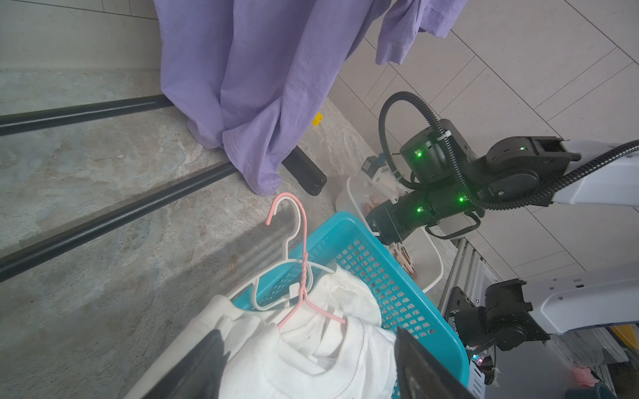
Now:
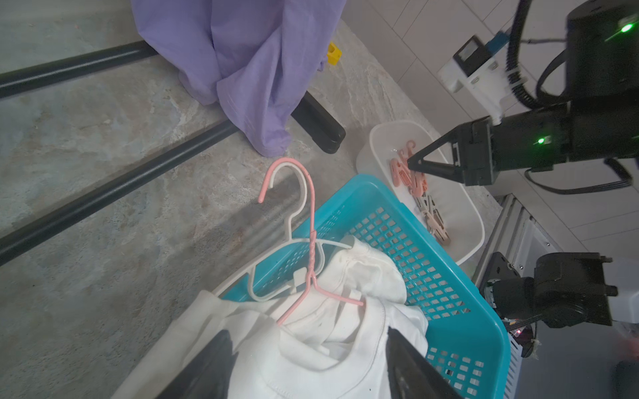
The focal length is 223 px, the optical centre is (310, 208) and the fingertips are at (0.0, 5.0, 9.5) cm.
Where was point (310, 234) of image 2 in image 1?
[303, 255]
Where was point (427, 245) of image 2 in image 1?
[396, 273]
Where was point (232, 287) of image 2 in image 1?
[239, 295]
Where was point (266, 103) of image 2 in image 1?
[264, 151]
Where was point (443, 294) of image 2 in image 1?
[412, 317]
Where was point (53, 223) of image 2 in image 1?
[61, 242]
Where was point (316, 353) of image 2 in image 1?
[307, 360]
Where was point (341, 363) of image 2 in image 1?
[328, 371]
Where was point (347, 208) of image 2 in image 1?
[330, 239]
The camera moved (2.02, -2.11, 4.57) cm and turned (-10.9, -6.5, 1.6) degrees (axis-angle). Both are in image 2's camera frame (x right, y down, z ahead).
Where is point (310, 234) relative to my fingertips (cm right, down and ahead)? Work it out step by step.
Same point in image 1: (303, 255)
Lens distortion: small, but non-square pixels can throw off triangulation
Estimated depth ≈ 19.4 cm
Right of the camera ≈ 0.0 cm
Down from the camera ≈ 2.1 cm
Offset = (right, down, depth) − fingertips = (0.0, 2.1, 19.4) − (0.0, 5.0, 9.5) = (0.0, -2.9, 9.9) cm
Between the fingers? no
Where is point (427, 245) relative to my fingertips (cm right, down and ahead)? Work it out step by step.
Same point in image 1: (396, 273)
Lens distortion: small, but non-square pixels can throw off triangulation
Estimated depth ≈ 27.4 cm
Right of the camera ≈ 14.4 cm
Down from the camera ≈ 4.3 cm
Offset = (right, down, depth) − fingertips = (14.4, 4.3, 27.4) − (0.0, 5.0, 9.5) = (14.4, -0.7, 17.9) cm
Between the fingers? no
